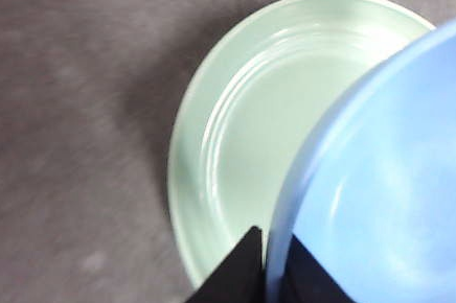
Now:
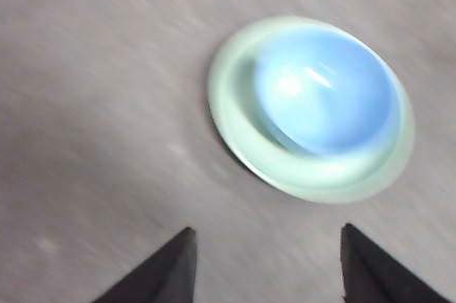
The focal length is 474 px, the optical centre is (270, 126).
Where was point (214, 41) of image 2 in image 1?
[194, 22]
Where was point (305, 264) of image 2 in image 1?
out of view
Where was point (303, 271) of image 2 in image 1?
out of view
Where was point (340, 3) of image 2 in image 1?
out of view
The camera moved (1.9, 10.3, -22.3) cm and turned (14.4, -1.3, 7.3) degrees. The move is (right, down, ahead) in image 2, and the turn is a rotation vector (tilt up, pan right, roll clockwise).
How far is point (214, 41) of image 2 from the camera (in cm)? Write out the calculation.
Match in image 1: (194, 22)
Lens distortion: small
Corrected for the turn = (194, 22) rotated by (-14.4, 1.3, -7.3) degrees = (202, 152)
Disparity in y = 152 − 41 = 111 px
Pixels from centre = 152 − 126 = 26 px
Depth = (focal length × move down − pixels from centre × move ahead) / disparity = (474 × 10.3 − 26 × (-22.3)) / 111 = (4882.2 − (-579.8)) / 111 = 5462 / 111 = 49.2 cm
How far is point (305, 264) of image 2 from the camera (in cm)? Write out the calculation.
Match in image 1: out of view, so can't triangulate
Estimated depth ≈ 41.0 cm
